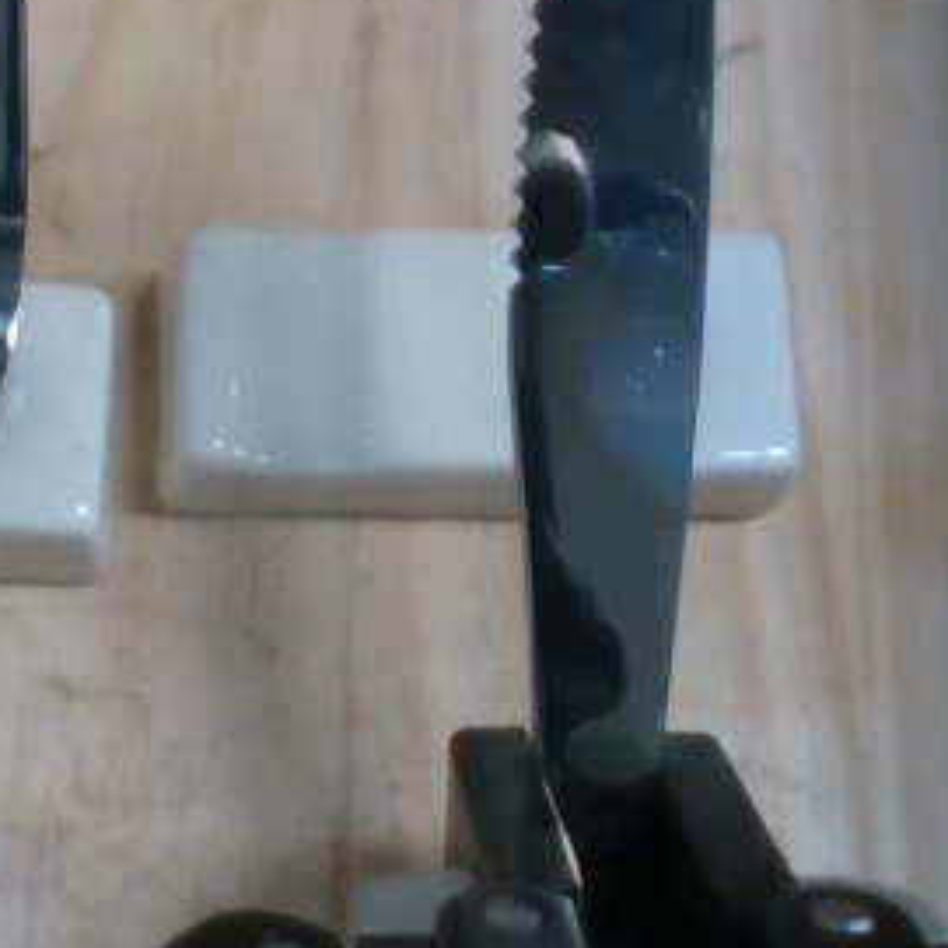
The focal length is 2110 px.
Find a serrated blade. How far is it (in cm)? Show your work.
Position in the image: (606, 306)
Edge pixels: (523, 219), (705, 229)
Apparent span = √((705 − 523)² + (229 − 219)²) = 182 px
Real span ≈ 1.5 cm
Distance = focal length × real span ÷ apparent span = 2110 × 1.5 ÷ 182 = 17.4 cm
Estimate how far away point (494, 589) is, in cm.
25.7
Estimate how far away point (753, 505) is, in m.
0.258
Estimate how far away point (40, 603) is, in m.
0.251
